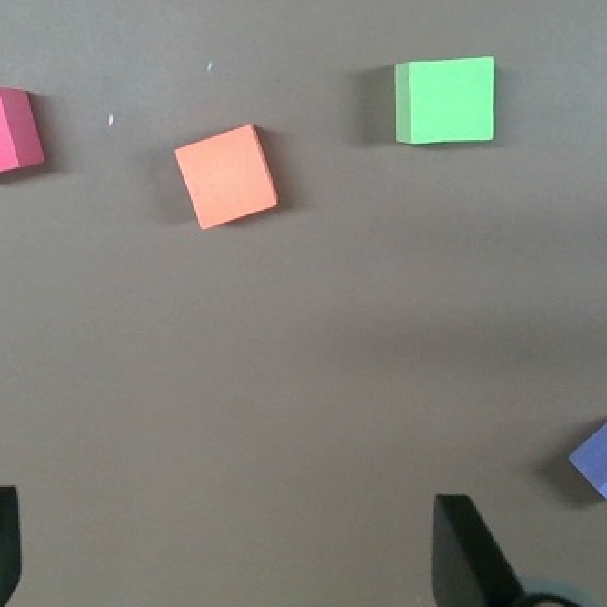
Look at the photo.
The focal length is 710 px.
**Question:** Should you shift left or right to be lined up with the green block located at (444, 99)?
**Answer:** Right

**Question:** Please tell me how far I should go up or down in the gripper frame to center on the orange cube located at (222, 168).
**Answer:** Up 100 millimetres

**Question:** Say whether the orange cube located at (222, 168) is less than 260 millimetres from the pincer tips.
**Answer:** No

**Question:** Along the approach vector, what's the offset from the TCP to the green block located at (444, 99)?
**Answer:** Roughly 358 millimetres

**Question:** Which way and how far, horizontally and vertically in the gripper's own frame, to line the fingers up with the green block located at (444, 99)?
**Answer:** Right 135 millimetres, then up 149 millimetres

